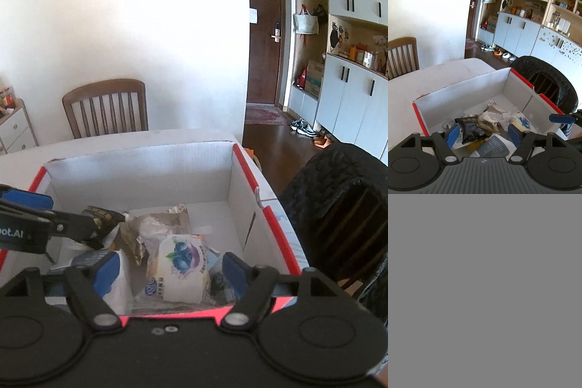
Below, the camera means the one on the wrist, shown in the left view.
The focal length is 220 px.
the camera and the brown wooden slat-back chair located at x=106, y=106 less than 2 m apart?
Yep
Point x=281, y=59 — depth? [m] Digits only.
2.41
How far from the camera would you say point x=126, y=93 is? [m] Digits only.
1.03
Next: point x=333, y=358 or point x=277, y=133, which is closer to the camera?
point x=333, y=358
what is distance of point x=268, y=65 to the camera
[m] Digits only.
2.49
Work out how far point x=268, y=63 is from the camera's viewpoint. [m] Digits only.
2.47
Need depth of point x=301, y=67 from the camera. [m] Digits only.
2.26
